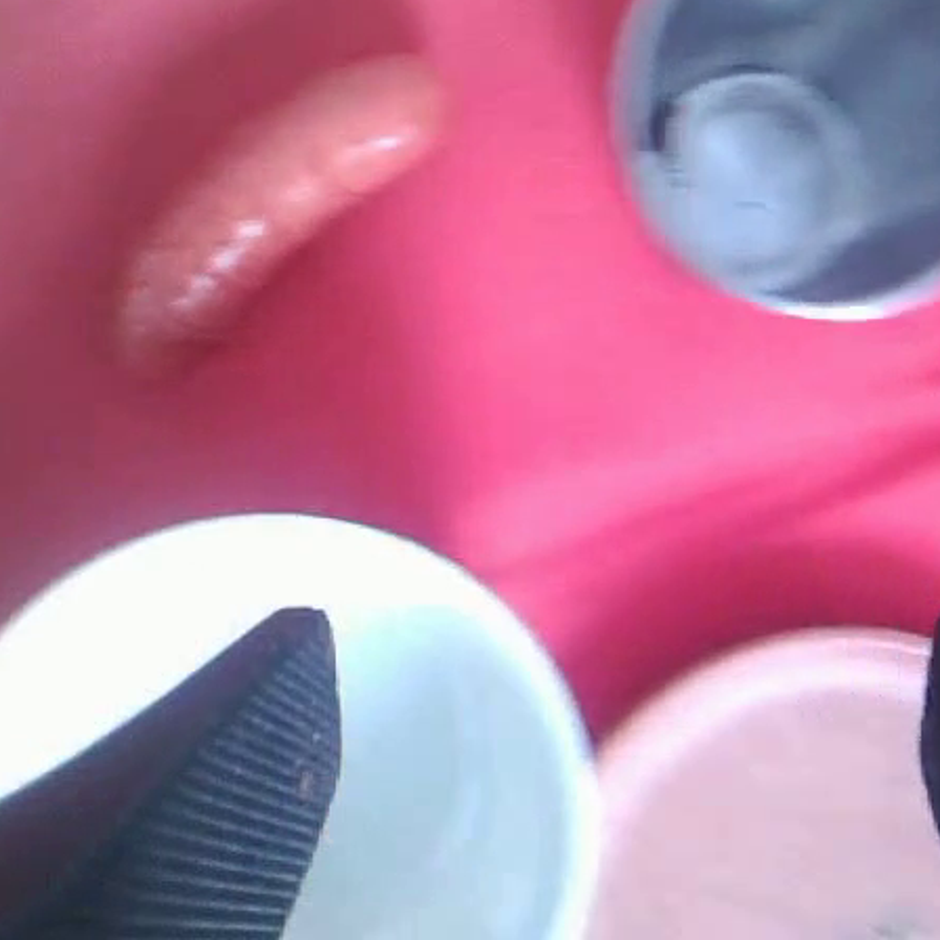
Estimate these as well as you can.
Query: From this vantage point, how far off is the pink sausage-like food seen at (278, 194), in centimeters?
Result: about 22.6 cm
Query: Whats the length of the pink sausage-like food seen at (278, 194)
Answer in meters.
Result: about 0.092 m
